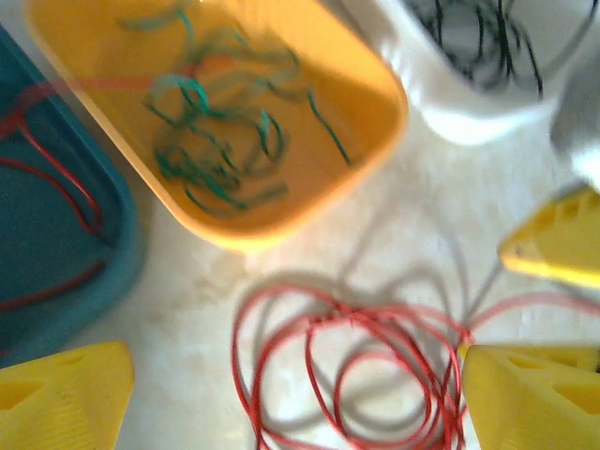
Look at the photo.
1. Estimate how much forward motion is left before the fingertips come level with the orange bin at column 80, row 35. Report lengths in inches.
9.2 inches.
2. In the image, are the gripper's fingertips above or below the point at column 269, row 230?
Below.
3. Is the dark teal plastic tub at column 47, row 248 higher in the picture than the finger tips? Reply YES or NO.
YES.
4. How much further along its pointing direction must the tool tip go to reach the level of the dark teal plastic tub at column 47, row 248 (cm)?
14.3 centimeters.
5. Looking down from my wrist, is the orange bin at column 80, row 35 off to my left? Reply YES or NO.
YES.
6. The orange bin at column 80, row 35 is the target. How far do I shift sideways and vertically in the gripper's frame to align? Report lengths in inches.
6.3 inches left and 3.2 inches up.
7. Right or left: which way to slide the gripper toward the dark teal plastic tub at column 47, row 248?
Left.
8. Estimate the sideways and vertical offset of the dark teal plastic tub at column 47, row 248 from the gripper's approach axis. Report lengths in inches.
6.6 inches left and 1.9 inches down.
